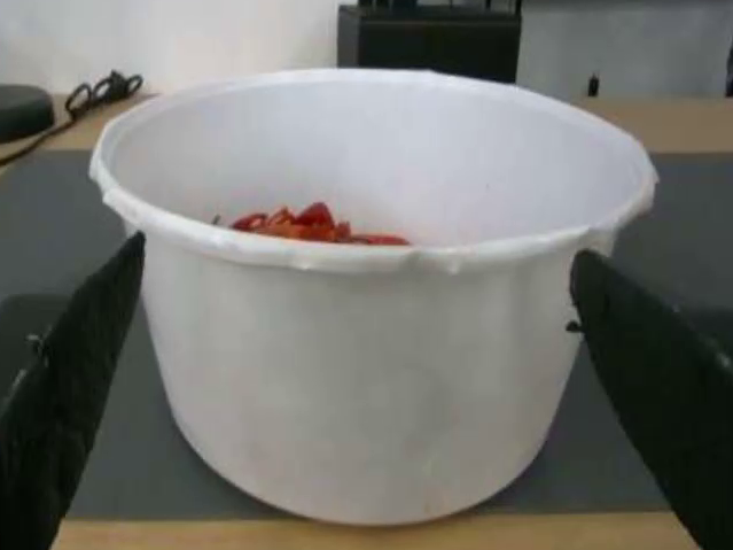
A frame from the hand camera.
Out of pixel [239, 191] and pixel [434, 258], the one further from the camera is pixel [239, 191].
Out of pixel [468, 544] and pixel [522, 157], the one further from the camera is pixel [522, 157].
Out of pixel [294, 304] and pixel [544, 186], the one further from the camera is pixel [544, 186].
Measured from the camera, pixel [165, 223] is 7 inches away.
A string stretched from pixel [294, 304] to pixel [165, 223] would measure 2 inches.
